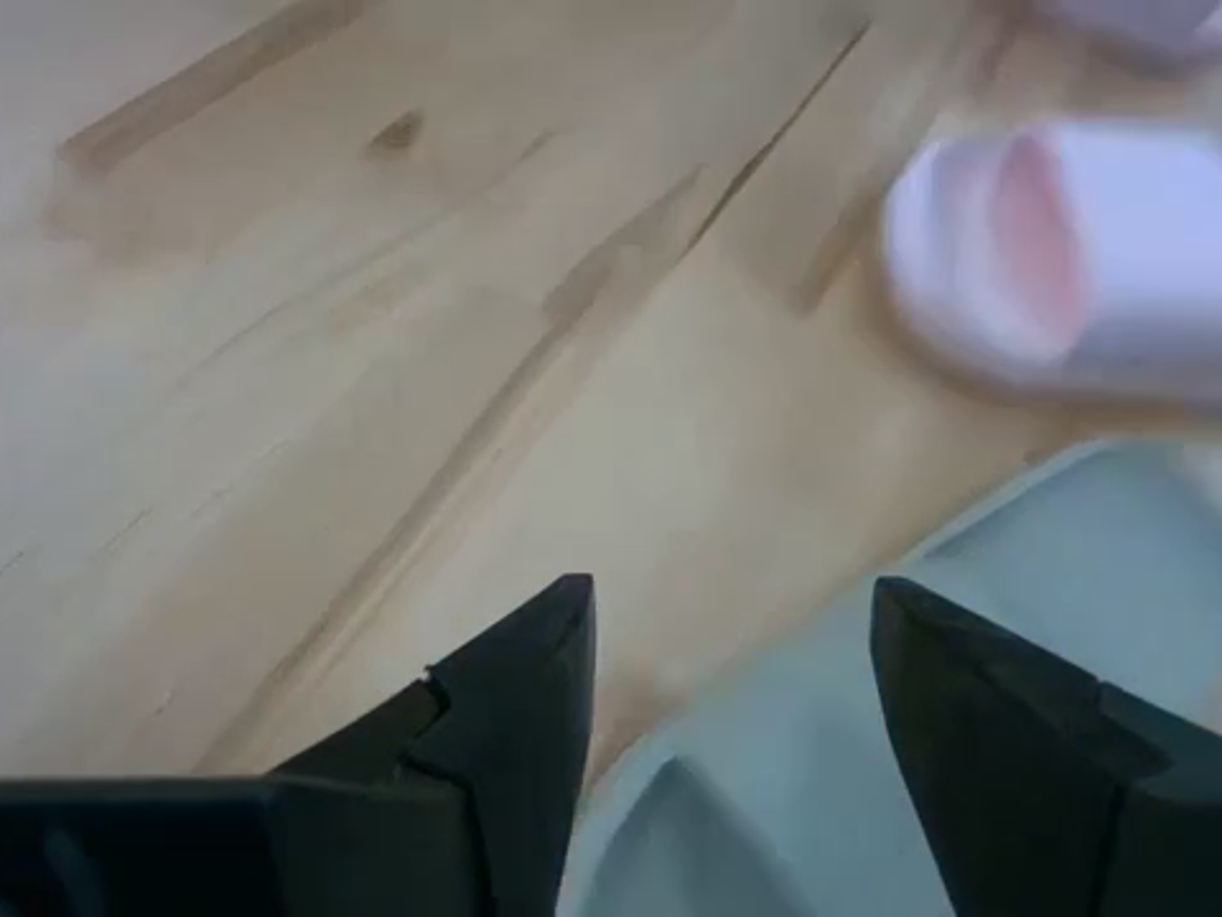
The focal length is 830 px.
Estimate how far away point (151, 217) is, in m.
0.20
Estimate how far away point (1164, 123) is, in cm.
41.0
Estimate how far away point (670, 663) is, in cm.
20.7
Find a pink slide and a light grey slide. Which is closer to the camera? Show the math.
Pink slide: at (1098, 268), depth ≈ 25.7 cm
Light grey slide: at (747, 816), depth ≈ 16.0 cm
Compare the depths: 16.0 < 25.7
Closer to the camera: light grey slide
